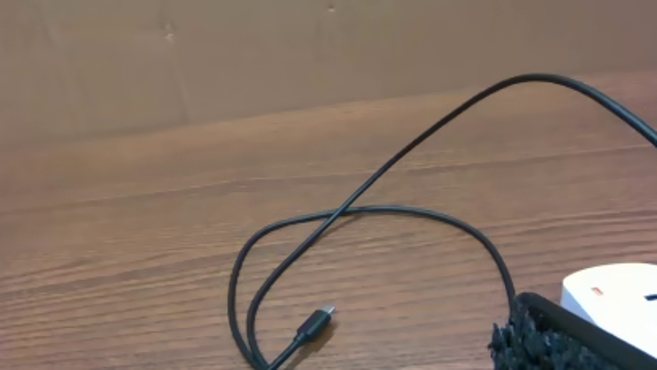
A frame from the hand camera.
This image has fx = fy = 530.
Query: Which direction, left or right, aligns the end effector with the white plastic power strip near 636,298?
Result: right
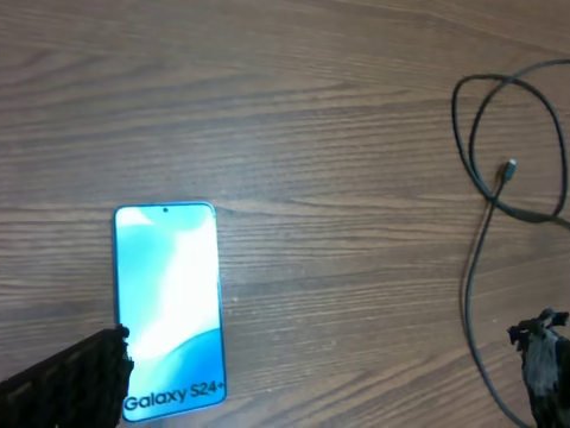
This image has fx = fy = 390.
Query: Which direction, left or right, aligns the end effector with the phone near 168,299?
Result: left
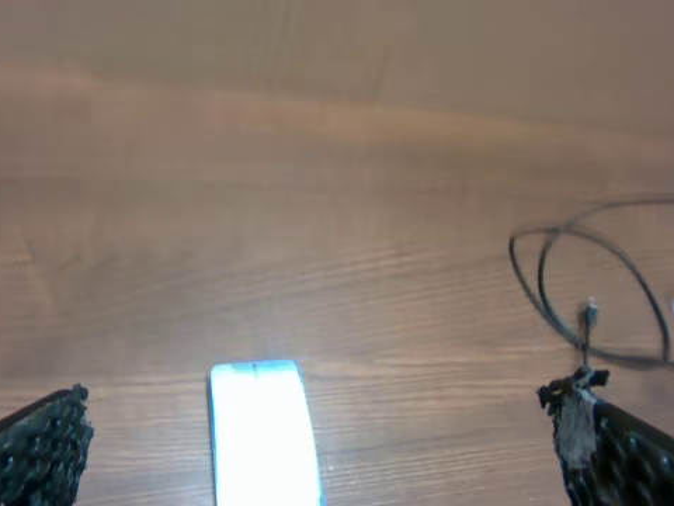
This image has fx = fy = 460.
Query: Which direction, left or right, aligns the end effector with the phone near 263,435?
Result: left
